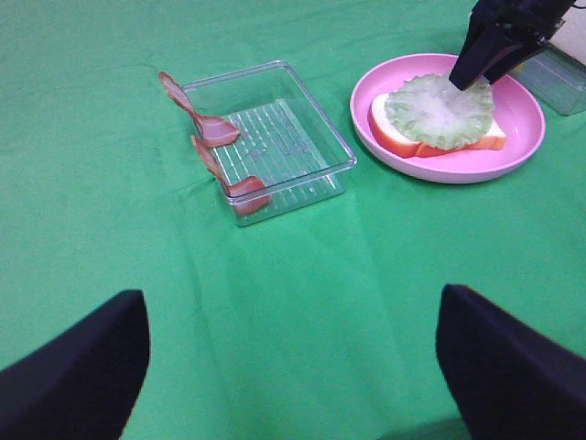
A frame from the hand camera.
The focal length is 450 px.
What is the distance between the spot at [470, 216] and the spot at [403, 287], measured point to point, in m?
Approx. 0.110 m.
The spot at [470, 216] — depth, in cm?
Approx. 44.9 cm.
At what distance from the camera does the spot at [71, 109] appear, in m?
Approx. 0.568 m.
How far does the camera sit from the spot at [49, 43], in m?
Approx. 0.667 m.
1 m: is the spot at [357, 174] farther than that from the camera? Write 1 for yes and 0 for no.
0
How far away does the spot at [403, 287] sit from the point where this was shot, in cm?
Approx. 40.0 cm.
